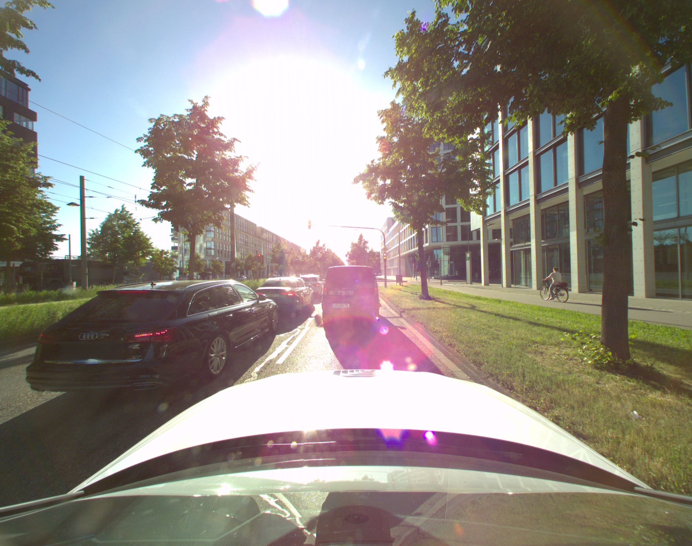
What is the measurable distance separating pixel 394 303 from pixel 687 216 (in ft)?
49.6

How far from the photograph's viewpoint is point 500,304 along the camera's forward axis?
38.9 feet

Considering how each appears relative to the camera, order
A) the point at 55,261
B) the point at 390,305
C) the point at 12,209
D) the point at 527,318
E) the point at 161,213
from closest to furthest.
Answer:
the point at 527,318 → the point at 390,305 → the point at 161,213 → the point at 12,209 → the point at 55,261

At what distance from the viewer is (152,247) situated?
24.5 metres

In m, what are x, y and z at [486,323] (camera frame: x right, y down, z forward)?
(3.64, 1.38, 6.98)

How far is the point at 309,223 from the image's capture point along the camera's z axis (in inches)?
922

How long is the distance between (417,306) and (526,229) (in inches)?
820

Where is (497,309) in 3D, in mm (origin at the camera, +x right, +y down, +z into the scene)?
(5230, 1358, 9227)

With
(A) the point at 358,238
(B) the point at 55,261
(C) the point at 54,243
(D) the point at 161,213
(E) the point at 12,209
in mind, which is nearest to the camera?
(D) the point at 161,213

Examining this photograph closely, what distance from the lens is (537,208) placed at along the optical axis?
2039cm

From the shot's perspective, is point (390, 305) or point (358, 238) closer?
point (390, 305)

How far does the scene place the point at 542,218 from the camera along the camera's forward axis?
20368mm

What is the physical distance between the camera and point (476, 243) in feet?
155

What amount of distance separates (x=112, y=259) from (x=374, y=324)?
42.0 meters

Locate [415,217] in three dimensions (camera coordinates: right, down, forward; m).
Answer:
(3.29, -2.73, 13.12)

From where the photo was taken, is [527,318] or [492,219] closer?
[527,318]

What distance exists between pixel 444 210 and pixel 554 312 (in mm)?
6722

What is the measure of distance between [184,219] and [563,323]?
16.7 metres

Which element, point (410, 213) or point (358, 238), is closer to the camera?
point (410, 213)

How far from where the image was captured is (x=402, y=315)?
9089 millimetres

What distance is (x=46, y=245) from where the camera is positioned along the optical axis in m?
24.9

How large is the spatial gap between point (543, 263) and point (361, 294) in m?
19.6

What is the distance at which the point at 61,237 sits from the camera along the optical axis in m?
26.0
